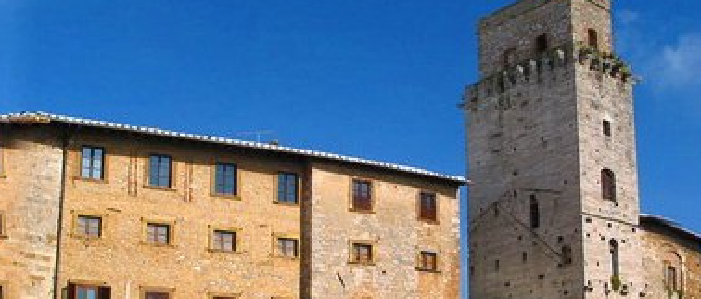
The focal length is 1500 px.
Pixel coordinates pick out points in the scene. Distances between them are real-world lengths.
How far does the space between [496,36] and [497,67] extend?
4.80ft

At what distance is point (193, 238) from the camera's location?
44.1m

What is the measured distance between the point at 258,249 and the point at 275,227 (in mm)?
916

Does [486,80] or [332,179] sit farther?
[486,80]

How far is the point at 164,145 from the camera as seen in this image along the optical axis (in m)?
43.9

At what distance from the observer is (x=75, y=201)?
139 ft

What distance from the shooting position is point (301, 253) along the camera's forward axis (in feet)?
152

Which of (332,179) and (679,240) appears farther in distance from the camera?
(679,240)

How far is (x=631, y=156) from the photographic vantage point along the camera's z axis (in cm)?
5920

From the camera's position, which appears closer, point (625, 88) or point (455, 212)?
point (455, 212)

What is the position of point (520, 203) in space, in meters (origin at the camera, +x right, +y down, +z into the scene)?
(6.60, 2.09, 58.48)

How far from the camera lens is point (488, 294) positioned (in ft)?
191

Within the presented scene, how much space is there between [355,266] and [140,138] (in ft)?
27.2

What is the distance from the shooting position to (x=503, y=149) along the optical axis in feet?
197

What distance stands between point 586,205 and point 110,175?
67.6 feet

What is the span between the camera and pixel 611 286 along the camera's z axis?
55.9m

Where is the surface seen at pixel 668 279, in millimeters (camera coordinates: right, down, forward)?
(12873, 5258, 60958)

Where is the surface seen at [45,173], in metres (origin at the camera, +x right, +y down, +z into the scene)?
(-8.55, 0.68, 41.92)

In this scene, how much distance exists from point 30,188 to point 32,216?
0.78 m

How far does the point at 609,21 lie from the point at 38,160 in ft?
89.4

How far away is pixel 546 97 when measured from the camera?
2306 inches
